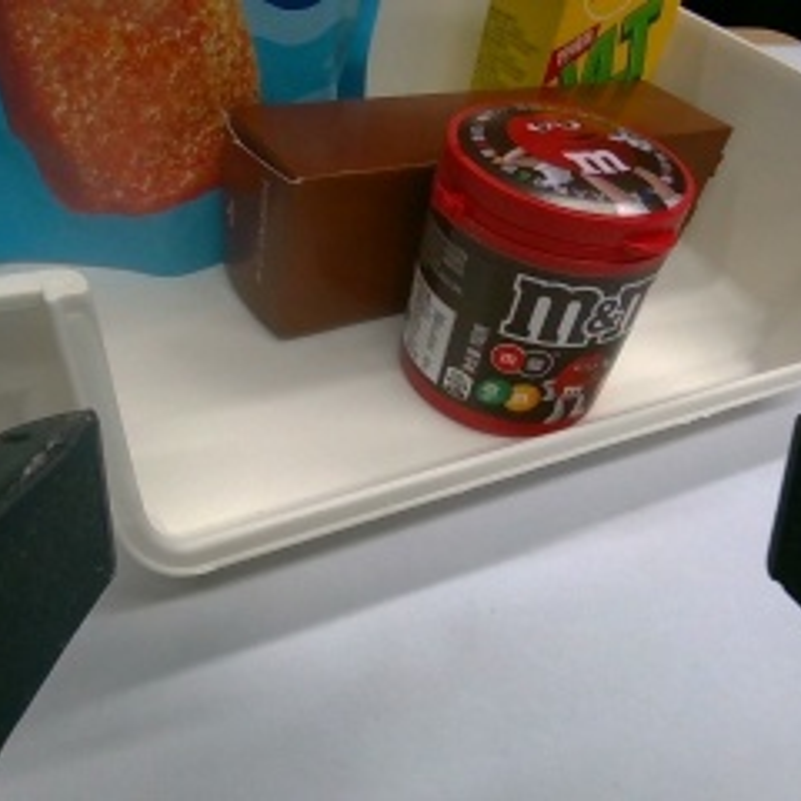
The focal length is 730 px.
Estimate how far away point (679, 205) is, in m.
0.170
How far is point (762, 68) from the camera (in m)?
0.266
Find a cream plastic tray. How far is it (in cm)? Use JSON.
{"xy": [275, 438], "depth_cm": 19.6}
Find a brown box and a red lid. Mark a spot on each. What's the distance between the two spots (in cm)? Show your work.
Brown box: pixel (328, 161), depth ≈ 19.6 cm
Red lid: pixel (555, 175), depth ≈ 16.8 cm
Gap in the image plane ≈ 5.6 cm
Depth gap = 19.6 - 16.8 = 2.8 cm
Distance = √(gap in the image plane² + depth gap²) = √(5.6² + 2.8²) = 6.3 cm
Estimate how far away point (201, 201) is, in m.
0.223
